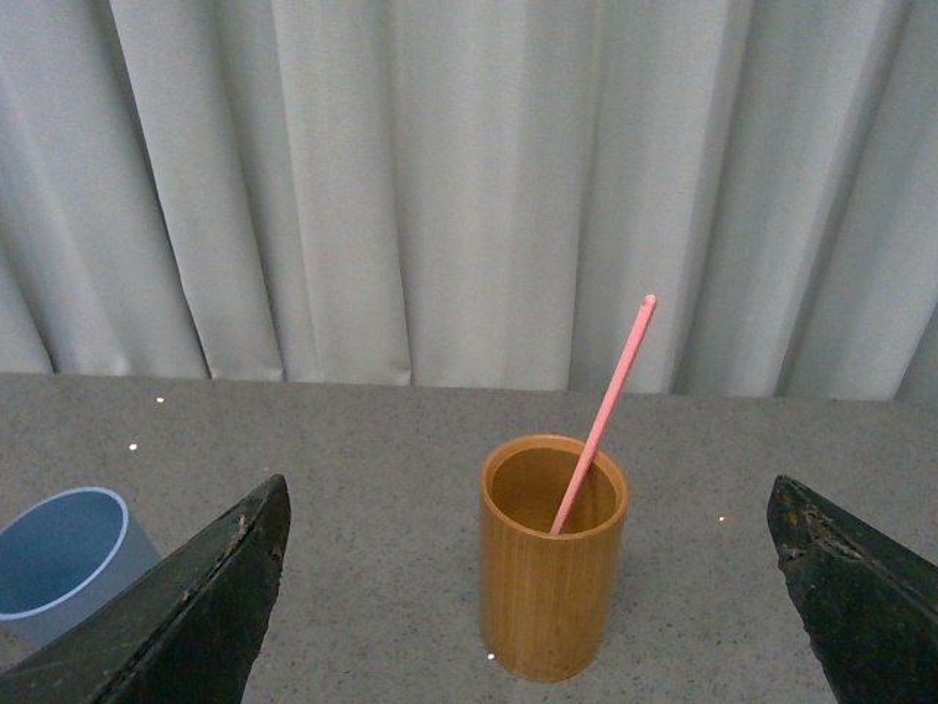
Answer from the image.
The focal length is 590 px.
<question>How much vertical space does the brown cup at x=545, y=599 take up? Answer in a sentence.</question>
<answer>The brown cup at x=545, y=599 rises 0.127 meters from the table.</answer>
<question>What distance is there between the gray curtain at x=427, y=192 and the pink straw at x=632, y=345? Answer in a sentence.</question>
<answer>Measured in 3D, the distance from the gray curtain at x=427, y=192 to the pink straw at x=632, y=345 is 0.299 meters.</answer>
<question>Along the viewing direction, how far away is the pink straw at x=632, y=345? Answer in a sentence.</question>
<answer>The pink straw at x=632, y=345 sits 0.324 meters from the camera.</answer>
